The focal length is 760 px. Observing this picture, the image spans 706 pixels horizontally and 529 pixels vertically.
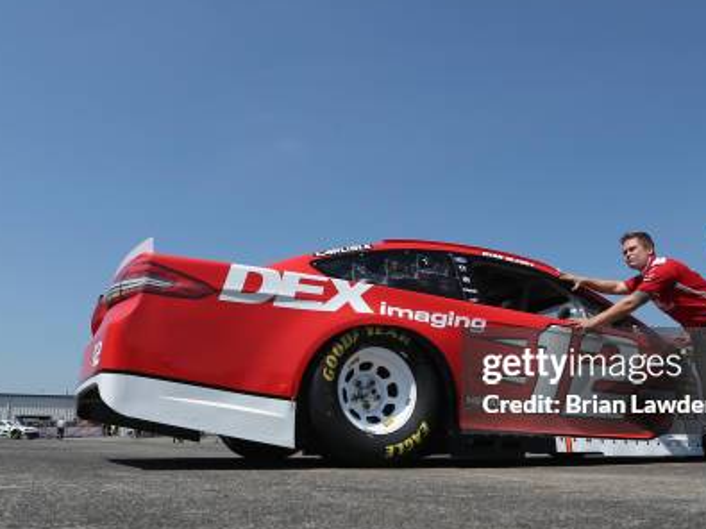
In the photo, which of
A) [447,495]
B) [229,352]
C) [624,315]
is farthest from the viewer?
[624,315]

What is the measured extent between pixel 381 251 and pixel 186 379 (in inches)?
58.0

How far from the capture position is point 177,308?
4222 millimetres

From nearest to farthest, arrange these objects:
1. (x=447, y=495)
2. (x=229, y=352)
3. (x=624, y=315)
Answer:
(x=447, y=495), (x=229, y=352), (x=624, y=315)

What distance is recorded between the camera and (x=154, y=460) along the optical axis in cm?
514

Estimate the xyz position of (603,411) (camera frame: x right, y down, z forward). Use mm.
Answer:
(1641, 968, 4966)

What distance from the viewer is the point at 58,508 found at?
6.85 feet

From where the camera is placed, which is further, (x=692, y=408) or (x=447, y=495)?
(x=692, y=408)

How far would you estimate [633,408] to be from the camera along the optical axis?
505 cm

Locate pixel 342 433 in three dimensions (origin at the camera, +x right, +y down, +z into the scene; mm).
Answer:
(-60, 956, 4305)

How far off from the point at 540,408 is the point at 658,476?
121cm

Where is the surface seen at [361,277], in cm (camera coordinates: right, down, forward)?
(6, 8, 471)

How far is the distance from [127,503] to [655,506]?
154cm

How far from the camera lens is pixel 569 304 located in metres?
5.26

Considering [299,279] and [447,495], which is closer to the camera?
[447,495]

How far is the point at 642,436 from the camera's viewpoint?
507cm

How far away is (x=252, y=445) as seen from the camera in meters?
5.59

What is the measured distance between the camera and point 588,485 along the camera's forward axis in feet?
9.80

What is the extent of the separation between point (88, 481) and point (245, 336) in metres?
1.43

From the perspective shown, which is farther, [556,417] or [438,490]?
[556,417]

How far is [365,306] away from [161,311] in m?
1.17

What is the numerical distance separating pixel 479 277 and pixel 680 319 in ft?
5.48

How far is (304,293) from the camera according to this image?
4470 millimetres
